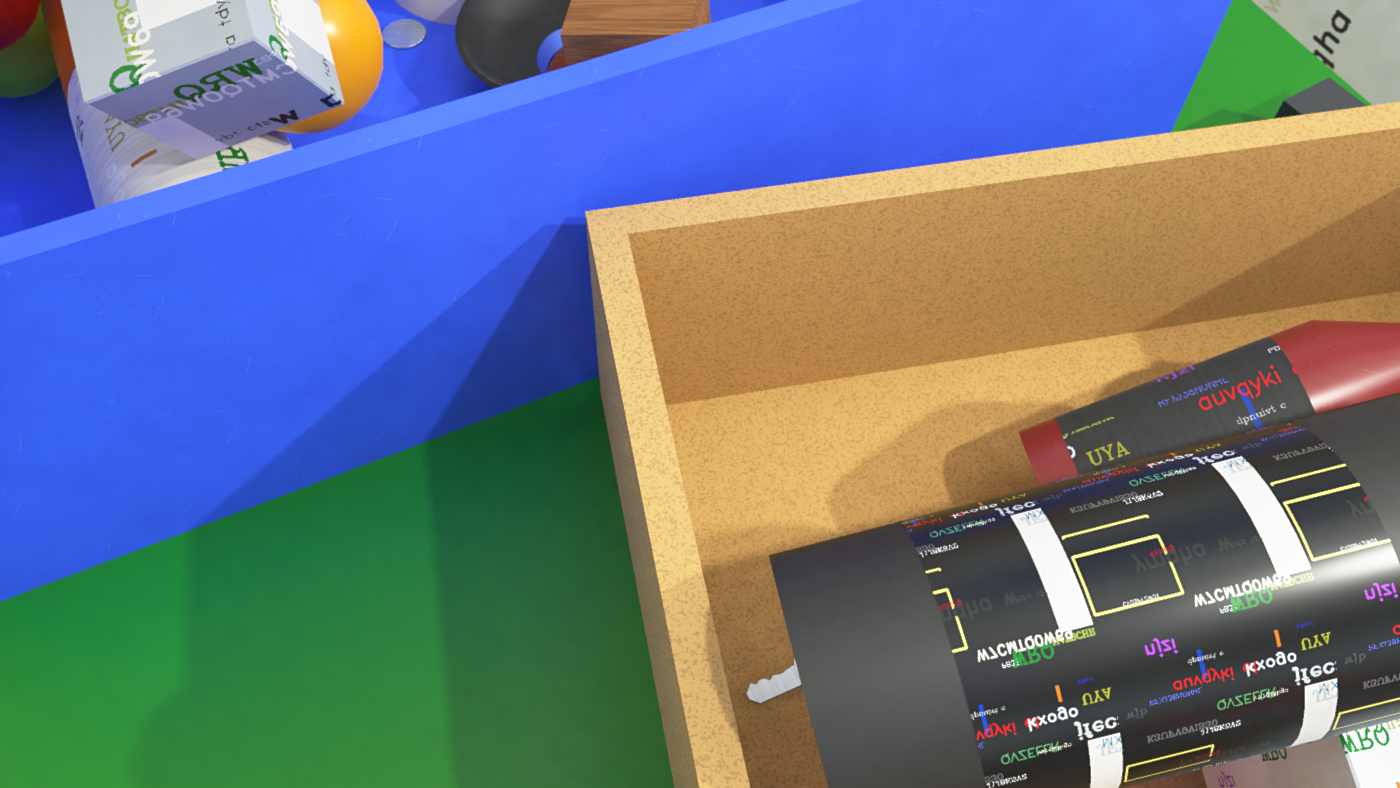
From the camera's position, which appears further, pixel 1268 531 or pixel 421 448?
pixel 421 448

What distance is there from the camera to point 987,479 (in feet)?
1.704

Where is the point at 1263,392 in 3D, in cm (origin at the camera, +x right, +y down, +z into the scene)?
(20.4, -0.1, 43.8)

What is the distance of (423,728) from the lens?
457mm

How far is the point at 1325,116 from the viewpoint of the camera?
0.481 metres

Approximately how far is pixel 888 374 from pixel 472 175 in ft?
0.724

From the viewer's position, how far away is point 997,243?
1.600 feet

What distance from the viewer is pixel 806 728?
457 mm

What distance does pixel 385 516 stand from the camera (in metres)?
0.507

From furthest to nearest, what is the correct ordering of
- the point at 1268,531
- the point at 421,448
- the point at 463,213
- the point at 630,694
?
the point at 421,448
the point at 630,694
the point at 463,213
the point at 1268,531

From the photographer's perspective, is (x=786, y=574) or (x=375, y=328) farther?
(x=375, y=328)

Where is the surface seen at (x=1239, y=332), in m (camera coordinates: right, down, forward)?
(0.253, -0.029, 0.567)

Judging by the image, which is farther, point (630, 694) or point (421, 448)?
point (421, 448)

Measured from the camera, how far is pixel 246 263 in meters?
0.403

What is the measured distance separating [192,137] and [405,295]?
0.105 m

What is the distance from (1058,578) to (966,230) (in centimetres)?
19.6

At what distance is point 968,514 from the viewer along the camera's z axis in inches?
13.53

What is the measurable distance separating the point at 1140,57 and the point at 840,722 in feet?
1.215

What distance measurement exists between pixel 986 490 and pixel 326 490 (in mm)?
281

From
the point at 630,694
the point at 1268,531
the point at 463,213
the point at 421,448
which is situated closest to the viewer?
the point at 1268,531

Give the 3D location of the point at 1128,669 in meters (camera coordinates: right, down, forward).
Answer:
(0.110, 0.070, 0.309)

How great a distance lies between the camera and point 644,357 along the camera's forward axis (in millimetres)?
408

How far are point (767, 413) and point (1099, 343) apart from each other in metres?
0.161
